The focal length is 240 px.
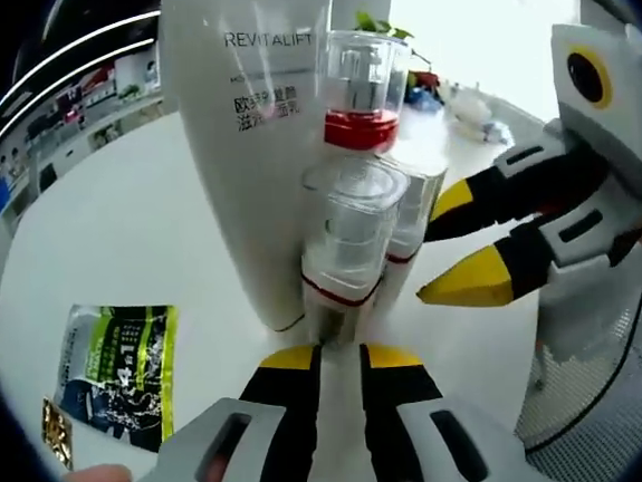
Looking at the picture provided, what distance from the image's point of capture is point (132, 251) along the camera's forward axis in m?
0.199

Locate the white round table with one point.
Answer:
(121,227)

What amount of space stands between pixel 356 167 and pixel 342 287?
43 mm

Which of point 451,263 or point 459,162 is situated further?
point 459,162

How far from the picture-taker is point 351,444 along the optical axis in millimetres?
99

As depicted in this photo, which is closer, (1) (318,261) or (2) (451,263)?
(1) (318,261)

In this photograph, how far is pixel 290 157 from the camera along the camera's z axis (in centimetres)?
6.8

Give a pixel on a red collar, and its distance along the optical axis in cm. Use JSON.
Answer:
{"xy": [360, 132], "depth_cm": 8.4}

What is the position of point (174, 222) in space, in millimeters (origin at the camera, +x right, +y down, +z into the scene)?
(-168, -21, 233)

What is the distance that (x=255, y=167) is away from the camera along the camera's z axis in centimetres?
5.9

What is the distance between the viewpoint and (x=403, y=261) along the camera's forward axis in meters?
0.102

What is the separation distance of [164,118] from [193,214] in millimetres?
746

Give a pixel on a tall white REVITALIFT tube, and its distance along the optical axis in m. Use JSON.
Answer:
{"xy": [246, 115], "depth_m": 0.050}

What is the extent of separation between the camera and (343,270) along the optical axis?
80mm

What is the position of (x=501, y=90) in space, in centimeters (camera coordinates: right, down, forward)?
(153.3, -131.5, 126.9)

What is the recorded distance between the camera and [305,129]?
0.069 m

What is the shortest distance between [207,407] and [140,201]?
29.4 centimetres

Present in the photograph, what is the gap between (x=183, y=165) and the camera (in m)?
0.338

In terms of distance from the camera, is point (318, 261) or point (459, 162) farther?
point (459, 162)
